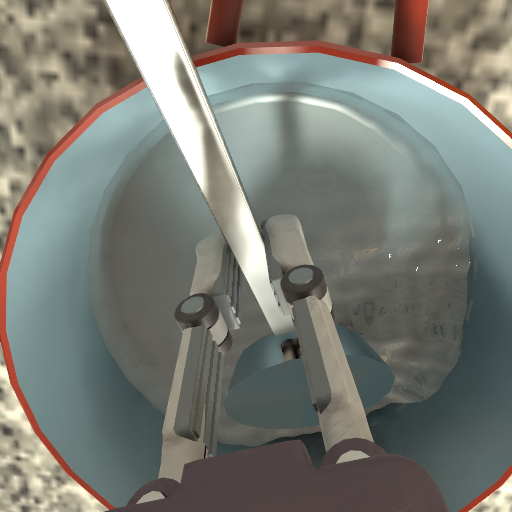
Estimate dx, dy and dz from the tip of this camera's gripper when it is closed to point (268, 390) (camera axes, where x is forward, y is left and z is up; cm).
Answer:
(5.0, -0.7, -5.8)

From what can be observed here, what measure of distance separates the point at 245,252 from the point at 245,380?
67 mm

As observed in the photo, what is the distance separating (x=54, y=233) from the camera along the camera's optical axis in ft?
0.505

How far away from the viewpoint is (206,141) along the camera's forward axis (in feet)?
0.327

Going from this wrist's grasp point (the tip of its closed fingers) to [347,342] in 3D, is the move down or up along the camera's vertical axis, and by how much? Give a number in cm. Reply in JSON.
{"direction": "down", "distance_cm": 3.4}

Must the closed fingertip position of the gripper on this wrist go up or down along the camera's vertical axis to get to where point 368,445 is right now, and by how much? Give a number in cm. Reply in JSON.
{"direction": "down", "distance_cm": 2.6}

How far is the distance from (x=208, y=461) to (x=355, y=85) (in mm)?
136

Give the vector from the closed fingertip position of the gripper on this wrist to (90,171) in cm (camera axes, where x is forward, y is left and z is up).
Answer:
(2.4, 6.4, 3.7)

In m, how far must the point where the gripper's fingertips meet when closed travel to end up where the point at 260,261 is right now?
0.007

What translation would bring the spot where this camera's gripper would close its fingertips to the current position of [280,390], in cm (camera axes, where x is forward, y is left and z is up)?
(5.2, -1.2, -5.8)

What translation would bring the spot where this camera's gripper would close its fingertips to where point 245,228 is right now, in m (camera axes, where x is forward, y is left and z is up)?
(-0.006, 0.002, 0.013)

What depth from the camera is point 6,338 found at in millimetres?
139

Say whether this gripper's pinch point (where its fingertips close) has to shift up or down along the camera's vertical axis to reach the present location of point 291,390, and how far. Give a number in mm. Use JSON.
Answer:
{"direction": "down", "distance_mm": 59}

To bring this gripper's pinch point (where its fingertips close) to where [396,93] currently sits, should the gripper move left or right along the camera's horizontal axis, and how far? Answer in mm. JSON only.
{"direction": "right", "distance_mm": 49}

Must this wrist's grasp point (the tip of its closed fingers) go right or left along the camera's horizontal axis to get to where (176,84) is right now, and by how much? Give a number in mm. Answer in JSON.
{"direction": "left", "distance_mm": 17}

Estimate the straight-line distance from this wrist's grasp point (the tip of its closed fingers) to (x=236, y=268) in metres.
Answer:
0.006

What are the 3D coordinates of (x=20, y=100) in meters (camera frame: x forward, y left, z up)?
(0.221, 0.133, 0.088)

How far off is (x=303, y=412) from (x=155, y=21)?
18.6 cm

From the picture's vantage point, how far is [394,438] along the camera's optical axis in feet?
0.661

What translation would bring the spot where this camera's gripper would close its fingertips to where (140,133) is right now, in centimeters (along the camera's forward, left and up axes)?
(3.7, 4.8, 5.6)
